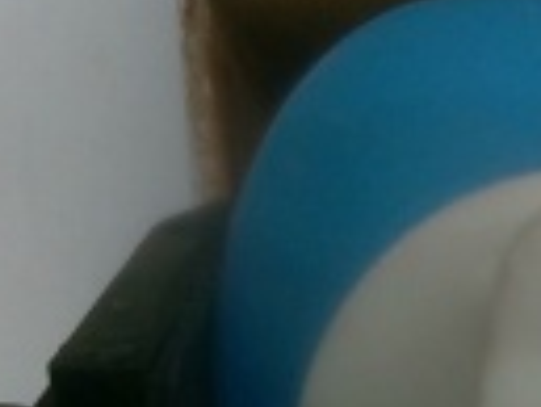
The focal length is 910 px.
Query: The spot at (85, 367) is how far from the camera?
A. 7.3 cm
B. 3.8 cm
Result: A
Query: 3.9 cm — is the spot at (320, 266) closer than that to the camera?
A. No
B. Yes
Result: A
Query: What is the Euclidean distance between the spot at (203, 383) and the spot at (85, 367) (centimeters)?
Result: 1.4 cm
Query: From the camera's point of view, is the spot at (232, 354) or the spot at (442, 291) farther away?
A. the spot at (232, 354)
B. the spot at (442, 291)
Result: A
Query: Find which of the spot at (203, 383) and the spot at (153, 207) lies farther from the camera.
A. the spot at (153, 207)
B. the spot at (203, 383)
Result: A
Query: Depth estimate for the spot at (165, 111), please.
A. 35.0 cm
B. 23.8 cm
C. 16.2 cm
Result: A
